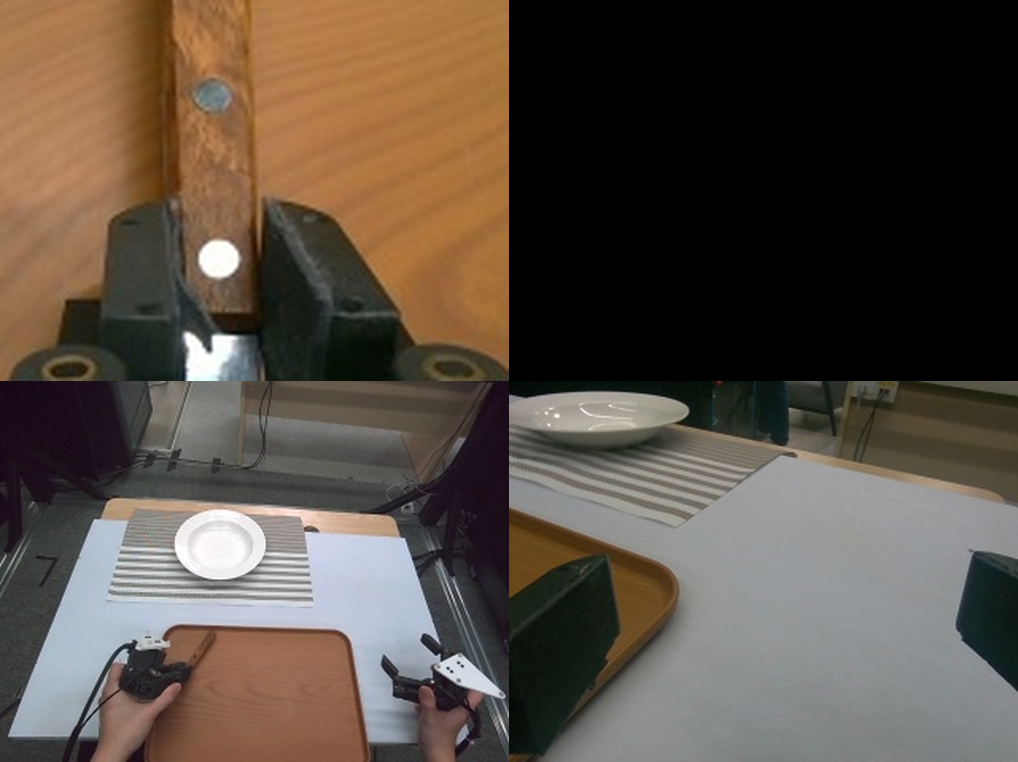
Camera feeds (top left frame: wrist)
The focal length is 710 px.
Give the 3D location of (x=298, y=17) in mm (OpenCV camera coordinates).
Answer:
(8, -35, 153)

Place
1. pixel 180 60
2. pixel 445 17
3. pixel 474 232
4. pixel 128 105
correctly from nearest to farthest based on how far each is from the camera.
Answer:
pixel 180 60 → pixel 128 105 → pixel 474 232 → pixel 445 17

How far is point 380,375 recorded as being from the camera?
0.252 feet

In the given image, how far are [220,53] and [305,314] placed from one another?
0.148 ft

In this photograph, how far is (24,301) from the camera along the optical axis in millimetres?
107

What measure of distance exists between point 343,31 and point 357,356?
96 mm

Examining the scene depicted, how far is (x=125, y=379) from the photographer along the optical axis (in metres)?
0.068

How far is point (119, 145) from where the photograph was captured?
0.407ft

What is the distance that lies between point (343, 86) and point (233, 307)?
0.070 meters

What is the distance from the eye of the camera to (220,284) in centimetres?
9.7

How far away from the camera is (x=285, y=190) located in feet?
0.445

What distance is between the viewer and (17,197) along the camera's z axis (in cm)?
11.3

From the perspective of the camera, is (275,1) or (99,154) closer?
(99,154)

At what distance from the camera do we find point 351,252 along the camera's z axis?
0.293ft

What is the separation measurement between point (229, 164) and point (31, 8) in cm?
5.3

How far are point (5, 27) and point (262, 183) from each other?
0.178 feet

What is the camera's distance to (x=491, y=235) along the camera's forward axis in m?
0.153

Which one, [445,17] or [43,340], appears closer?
[43,340]

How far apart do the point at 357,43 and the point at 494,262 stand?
5.3 cm

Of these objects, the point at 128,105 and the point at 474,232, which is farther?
the point at 474,232

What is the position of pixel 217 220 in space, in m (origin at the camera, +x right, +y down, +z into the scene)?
(-0.006, 0.004, 0.100)

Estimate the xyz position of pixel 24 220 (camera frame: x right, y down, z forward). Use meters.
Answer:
(-0.038, 0.005, 0.112)

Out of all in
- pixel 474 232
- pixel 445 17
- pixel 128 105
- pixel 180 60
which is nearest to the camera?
pixel 180 60
